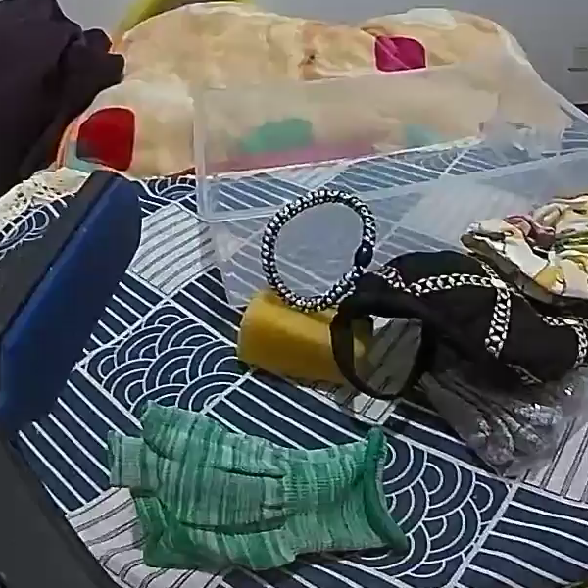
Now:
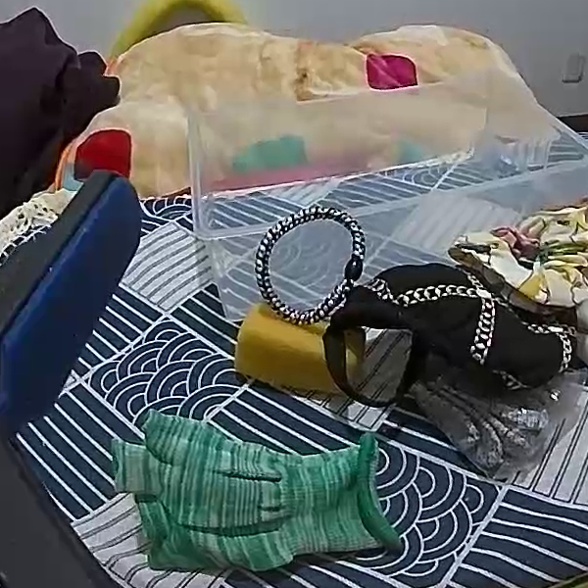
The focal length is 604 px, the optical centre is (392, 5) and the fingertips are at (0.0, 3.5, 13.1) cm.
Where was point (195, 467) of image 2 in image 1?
[195, 462]
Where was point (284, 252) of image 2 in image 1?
[291, 236]
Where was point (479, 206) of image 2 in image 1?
[491, 192]
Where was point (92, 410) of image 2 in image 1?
[89, 398]
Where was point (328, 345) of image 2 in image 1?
[336, 334]
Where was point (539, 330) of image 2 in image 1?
[554, 322]
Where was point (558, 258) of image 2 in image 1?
[574, 247]
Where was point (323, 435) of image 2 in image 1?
[329, 428]
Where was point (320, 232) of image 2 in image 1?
[329, 216]
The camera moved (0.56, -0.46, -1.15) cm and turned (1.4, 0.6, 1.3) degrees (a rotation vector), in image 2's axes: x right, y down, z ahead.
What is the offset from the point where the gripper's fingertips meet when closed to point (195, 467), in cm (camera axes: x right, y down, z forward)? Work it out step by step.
Same point in image 1: (195, 462)
Lens distortion: too large to triangulate
Depth by eye ≈ 17.1 cm
Right of the camera ≈ -7.5 cm
Down from the camera ≈ 17.6 cm
Offset = (right, down, depth) − fingertips = (-7.5, 17.6, 17.1) − (0.0, 3.5, 13.1) = (-7.5, 14.1, 4.0) cm
Would the fingertips close on that exact spot? no
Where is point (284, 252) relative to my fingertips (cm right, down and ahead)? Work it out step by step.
Same point in image 1: (291, 236)
Lens distortion: too large to triangulate
Depth by eye ≈ 30.1 cm
Right of the camera ≈ -5.8 cm
Down from the camera ≈ 13.2 cm
Offset = (right, down, depth) − fingertips = (-5.8, 13.2, 30.1) − (0.0, 3.5, 13.1) = (-5.8, 9.7, 17.0) cm
Would the fingertips close on that exact spot? no
